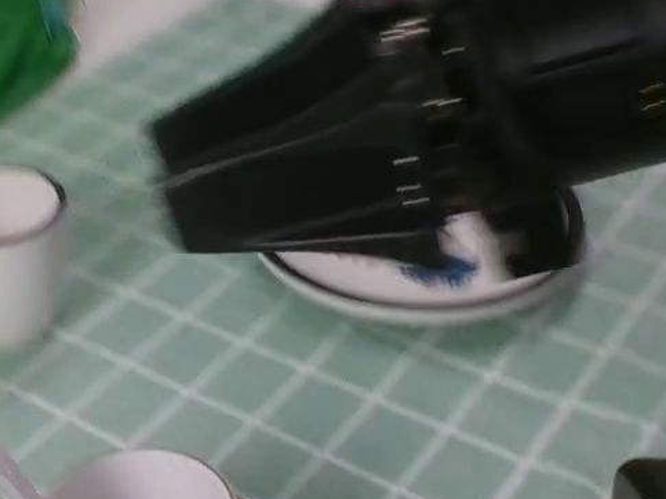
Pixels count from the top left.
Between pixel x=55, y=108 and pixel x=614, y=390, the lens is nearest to pixel x=614, y=390.
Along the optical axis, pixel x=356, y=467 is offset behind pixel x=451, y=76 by 27 cm.
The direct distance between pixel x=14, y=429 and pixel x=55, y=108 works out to 35 cm.
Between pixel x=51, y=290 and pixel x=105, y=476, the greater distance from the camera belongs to pixel x=51, y=290.
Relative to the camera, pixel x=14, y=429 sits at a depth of 60 cm.
